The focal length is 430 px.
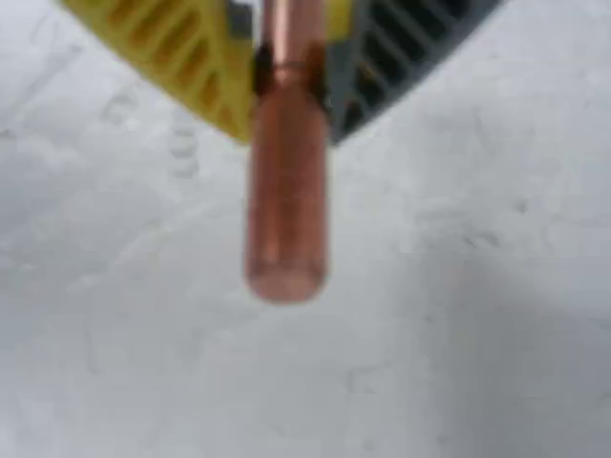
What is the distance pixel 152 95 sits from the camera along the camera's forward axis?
140 millimetres

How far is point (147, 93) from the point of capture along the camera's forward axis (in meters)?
0.140

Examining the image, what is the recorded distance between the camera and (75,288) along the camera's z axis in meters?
0.170

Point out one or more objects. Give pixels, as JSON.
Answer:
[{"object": "copper-coloured bolt", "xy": [287, 211]}, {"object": "white sheet", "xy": [458, 363]}]
